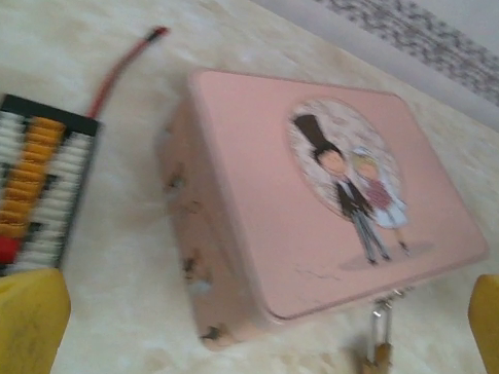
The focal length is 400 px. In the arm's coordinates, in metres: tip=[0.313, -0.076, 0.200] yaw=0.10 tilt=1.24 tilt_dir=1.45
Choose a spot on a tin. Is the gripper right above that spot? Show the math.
Tin: at (324, 193)
Going straight down, the gripper lands: below the image
Gap right in the image ≈ 0.105 m
Gap up in the image ≈ 0.122 m
Image right, in the arm's axes = (cos(yaw), sin(yaw)) = (cos(0.10), sin(0.10)) = (0.995, 0.100)
Image up, in the arm's axes = (-sin(yaw), cos(yaw)) = (-0.100, 0.995)
Move = gap right × image right + gap up × image up = 0.105 × (0.995, 0.100) + 0.122 × (-0.100, 0.995) = (0.092, 0.132) m
New position = tip + move = (0.313, -0.076) + (0.092, 0.132) = (0.405, 0.056) m
Length of the move = √(0.092² + 0.132²) = 0.161 m
Lined up (within 0.02 m)? 0.161 ≥ 0.02, so no
